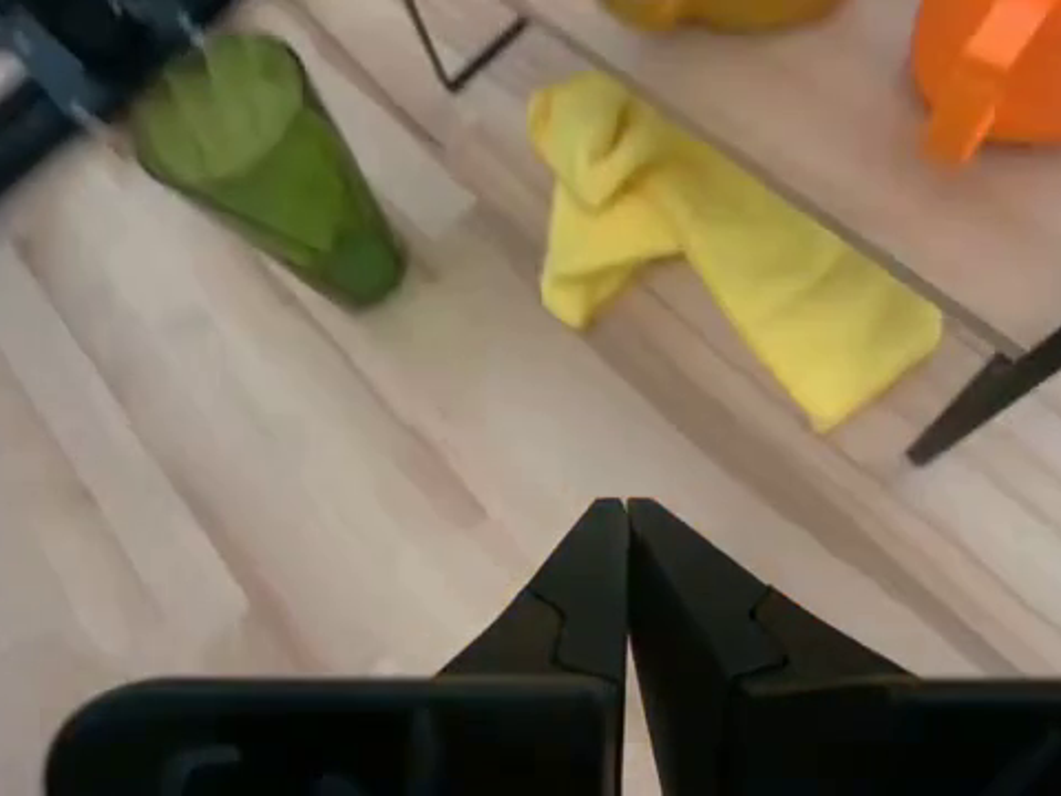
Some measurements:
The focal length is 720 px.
the green tumbler z distance from camera (inches) = 13.1
object width the green tumbler (inches) = 3.0
closest between the crumpled yellow cloth and the small orange mug = small orange mug
